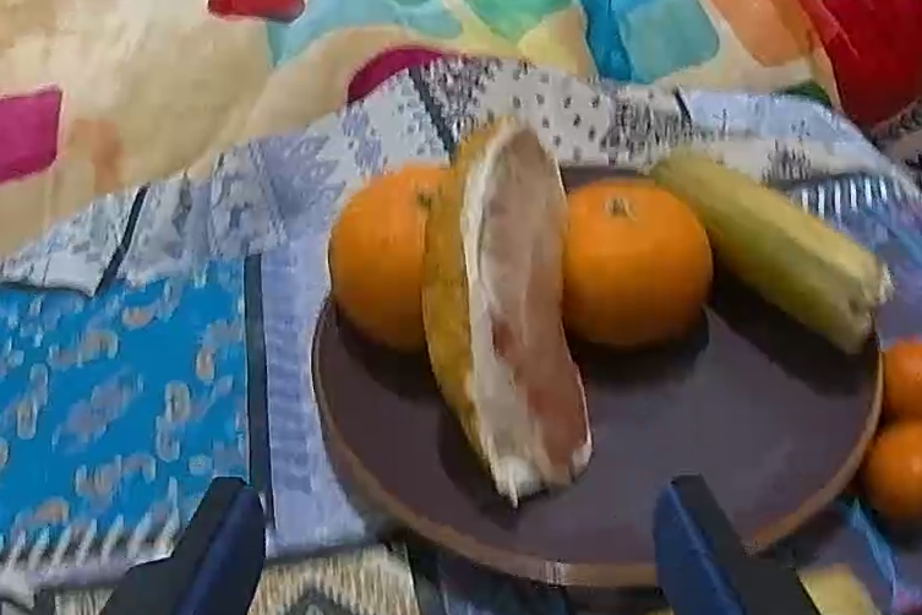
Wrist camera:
Prompt: Of the dark brown plate and the peeled pomelo segment at <496, 335>, which has the smaller depth?
[a] the peeled pomelo segment
[b] the dark brown plate
Response: a

Prompt: What is the real-world size of the peeled pomelo segment at <496, 335> at its longest?
[a] 4.3 inches
[b] 9.0 inches
[c] 19.1 inches
Response: a

Prompt: Along the viewing direction, how far away is the colourful quilt at <61, 59>?
[a] 31.5 inches
[b] 20.4 inches
Response: b

Prompt: Between the colourful quilt at <61, 59> and the dark brown plate at <754, 407>, what's the distance?
[a] 21.8 inches
[b] 35.4 inches
Response: a

